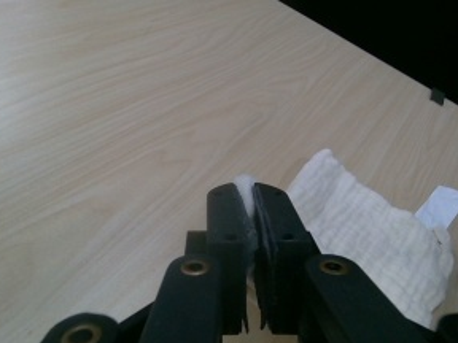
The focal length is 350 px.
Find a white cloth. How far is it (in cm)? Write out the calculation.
Pixel: (366, 232)
Edge pixels: (292, 182), (445, 287)
Size in pixels = √((445 − 292)² + (287 − 182)²) = 186 px
Physical size ≈ 14.5 cm
Depth = focal length × physical size ÷ size in pixels = 350 × 14.5 ÷ 186 = 27.3 cm
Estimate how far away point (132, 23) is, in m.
0.408
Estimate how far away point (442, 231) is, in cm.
31.0
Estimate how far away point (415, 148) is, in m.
0.401
